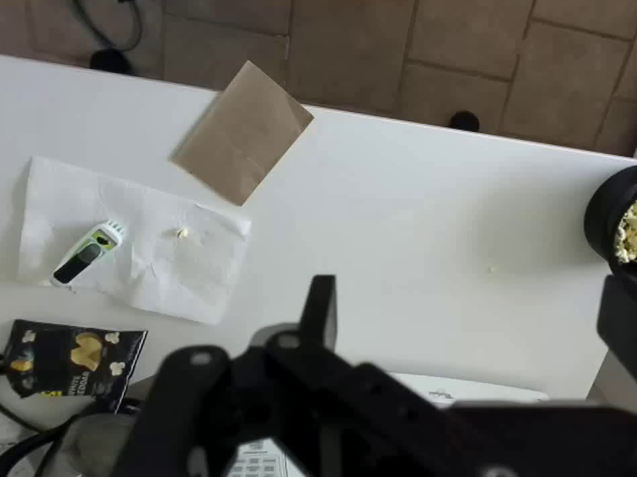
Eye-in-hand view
- For a two-finger grasp, how wide is the black popcorn bag in inches? Tell me briefly.
- I'd estimate 3.7 inches.
- what is distance of the black popcorn bag to the camera
Measure in inches. Tell me briefly.
- It's about 27.3 inches away.
